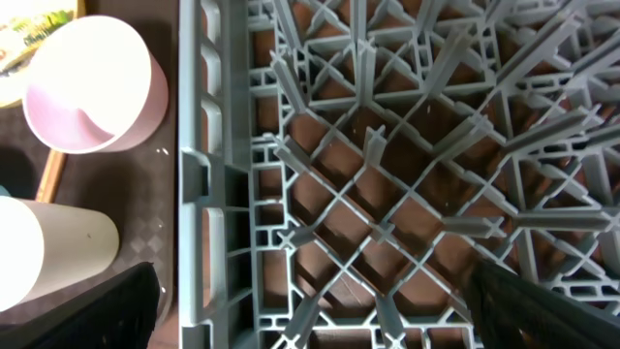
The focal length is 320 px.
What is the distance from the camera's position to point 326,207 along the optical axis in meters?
0.263

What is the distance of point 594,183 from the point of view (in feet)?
0.733

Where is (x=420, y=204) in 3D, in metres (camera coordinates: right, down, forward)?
(0.084, 0.023, 0.233)

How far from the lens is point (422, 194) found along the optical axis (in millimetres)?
251

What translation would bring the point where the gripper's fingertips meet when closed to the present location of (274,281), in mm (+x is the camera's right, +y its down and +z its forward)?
(-27, 55, 165)

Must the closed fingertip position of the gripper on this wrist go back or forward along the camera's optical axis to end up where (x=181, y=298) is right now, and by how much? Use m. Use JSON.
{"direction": "forward", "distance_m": 0.072}

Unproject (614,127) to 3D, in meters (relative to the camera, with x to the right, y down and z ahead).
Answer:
(0.206, -0.030, 0.209)

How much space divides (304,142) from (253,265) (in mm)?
110

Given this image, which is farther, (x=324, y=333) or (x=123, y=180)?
(x=123, y=180)

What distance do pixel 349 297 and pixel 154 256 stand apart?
173mm

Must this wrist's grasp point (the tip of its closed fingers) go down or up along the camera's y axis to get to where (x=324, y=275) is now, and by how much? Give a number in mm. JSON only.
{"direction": "down", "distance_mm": 49}

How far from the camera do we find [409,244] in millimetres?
249

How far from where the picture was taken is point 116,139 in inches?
9.67

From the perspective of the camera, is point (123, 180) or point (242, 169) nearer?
point (242, 169)

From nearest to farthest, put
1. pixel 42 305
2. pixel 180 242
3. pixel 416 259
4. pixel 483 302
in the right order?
1. pixel 483 302
2. pixel 180 242
3. pixel 416 259
4. pixel 42 305

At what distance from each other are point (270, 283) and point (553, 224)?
0.663ft

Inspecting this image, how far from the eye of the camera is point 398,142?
0.258 m

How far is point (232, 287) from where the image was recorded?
220mm

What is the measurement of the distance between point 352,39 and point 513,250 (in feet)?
0.679

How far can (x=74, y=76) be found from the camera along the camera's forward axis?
0.292 metres

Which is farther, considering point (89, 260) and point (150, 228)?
point (150, 228)

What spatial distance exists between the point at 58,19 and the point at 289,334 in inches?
15.04

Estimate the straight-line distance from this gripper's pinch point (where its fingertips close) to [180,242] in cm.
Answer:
10.3

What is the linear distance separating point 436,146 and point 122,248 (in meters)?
0.282

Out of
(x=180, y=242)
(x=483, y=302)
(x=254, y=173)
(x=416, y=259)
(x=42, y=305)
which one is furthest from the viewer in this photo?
(x=42, y=305)

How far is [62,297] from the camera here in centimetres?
28.5

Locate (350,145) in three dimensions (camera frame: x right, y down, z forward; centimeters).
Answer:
(3.4, -2.2, 25.0)
